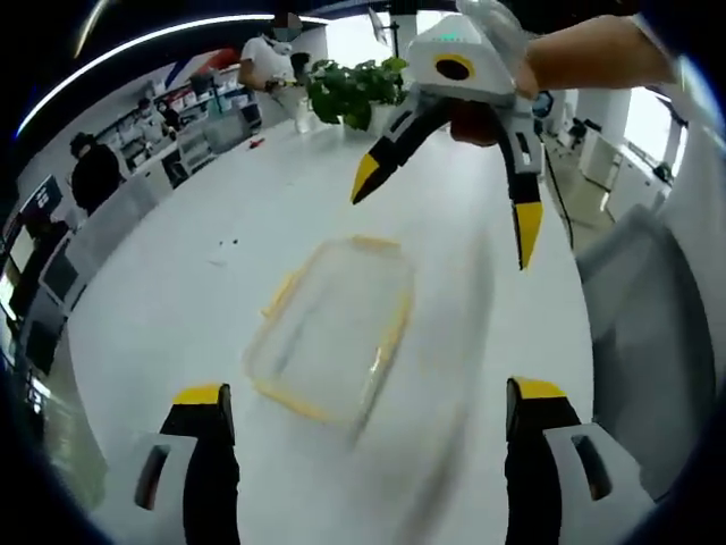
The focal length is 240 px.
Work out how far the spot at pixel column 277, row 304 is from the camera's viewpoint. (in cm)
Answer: 29.6 cm
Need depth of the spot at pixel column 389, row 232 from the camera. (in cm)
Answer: 37.4 cm
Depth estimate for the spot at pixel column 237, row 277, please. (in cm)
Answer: 33.4 cm
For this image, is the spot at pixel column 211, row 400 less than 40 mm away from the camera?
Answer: nope
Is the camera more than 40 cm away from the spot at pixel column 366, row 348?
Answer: nope
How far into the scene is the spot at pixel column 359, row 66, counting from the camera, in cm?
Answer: 54.1 cm
